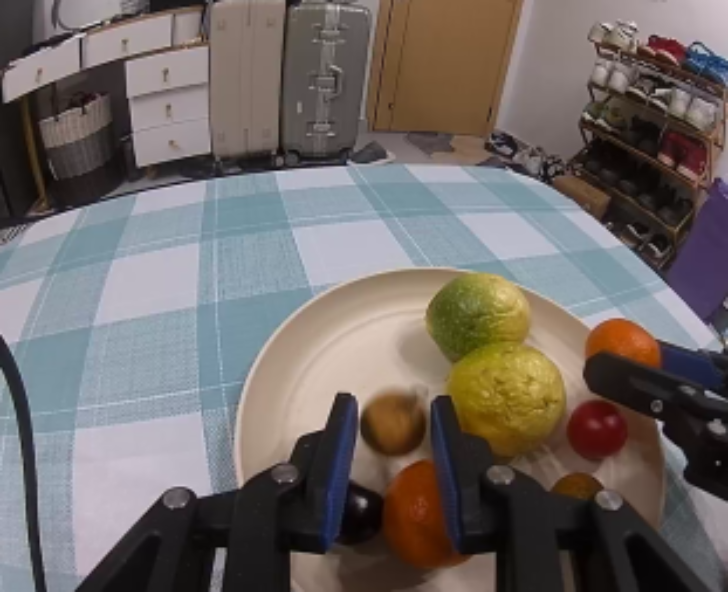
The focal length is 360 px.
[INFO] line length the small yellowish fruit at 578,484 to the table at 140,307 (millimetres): 257
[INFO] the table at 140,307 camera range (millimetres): 203
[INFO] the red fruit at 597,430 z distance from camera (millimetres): 131
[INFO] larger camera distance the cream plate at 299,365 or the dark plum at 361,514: cream plate
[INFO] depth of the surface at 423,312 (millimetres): 206
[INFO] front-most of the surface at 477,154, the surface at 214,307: surface at 214,307
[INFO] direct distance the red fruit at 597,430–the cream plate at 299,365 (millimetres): 143
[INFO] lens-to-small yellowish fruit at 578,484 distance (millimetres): 111
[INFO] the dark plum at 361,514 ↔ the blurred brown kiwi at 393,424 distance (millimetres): 42
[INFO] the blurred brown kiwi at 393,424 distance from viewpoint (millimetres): 139
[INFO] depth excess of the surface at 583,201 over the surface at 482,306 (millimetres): 1121
